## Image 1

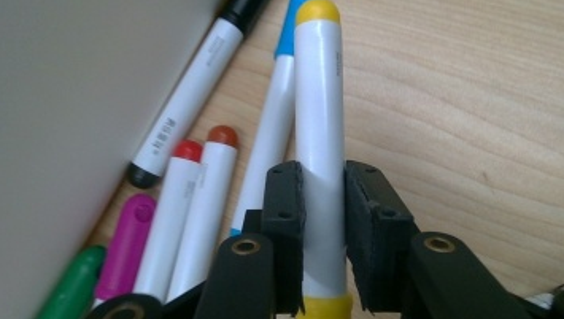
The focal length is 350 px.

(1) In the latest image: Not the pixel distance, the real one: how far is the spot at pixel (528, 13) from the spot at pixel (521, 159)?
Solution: About 69 millimeters.
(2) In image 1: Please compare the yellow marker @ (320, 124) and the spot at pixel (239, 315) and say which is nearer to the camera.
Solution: The spot at pixel (239, 315).
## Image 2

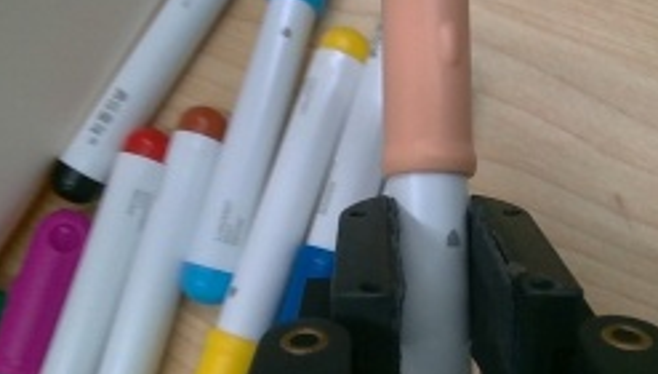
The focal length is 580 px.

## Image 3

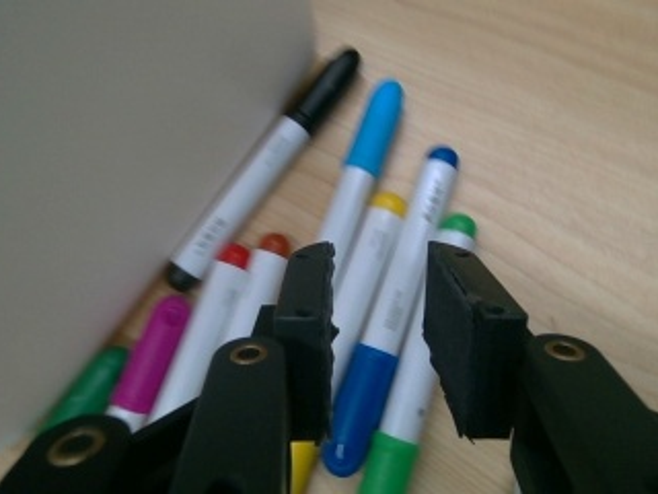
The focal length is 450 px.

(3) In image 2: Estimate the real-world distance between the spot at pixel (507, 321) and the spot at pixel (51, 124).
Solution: About 142 millimeters.
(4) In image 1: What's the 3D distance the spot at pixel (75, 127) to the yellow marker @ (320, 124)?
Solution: About 92 millimeters.
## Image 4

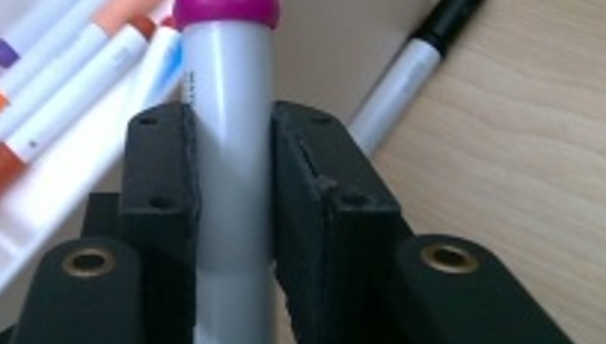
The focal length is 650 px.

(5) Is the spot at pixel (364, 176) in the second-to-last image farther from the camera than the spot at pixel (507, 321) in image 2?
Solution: Yes.
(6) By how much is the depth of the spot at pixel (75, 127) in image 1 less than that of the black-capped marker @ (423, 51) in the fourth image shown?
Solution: 146 millimeters.
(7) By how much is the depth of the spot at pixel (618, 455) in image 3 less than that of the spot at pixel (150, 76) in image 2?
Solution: 126 millimeters.
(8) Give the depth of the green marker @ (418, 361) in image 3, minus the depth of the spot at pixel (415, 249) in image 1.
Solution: 96 millimeters.
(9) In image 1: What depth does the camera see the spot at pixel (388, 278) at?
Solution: About 73 millimeters.
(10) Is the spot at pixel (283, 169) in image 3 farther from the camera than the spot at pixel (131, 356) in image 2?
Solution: Yes.
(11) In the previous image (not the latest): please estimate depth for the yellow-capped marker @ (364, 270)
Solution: About 176 millimeters.
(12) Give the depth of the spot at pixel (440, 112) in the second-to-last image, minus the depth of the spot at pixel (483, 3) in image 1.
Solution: 46 millimeters.
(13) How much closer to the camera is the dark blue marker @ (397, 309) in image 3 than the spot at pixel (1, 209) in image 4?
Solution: 104 millimeters.
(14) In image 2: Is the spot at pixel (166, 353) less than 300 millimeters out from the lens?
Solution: Yes.
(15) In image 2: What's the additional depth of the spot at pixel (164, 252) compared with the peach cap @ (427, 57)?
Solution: About 64 millimeters.
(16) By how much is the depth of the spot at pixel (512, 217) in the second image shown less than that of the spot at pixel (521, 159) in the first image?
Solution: 52 millimeters.
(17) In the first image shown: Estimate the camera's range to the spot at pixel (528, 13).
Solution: About 154 millimeters.
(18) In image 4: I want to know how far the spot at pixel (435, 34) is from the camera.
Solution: About 277 millimeters.
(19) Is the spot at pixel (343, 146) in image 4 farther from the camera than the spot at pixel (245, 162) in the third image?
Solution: No.
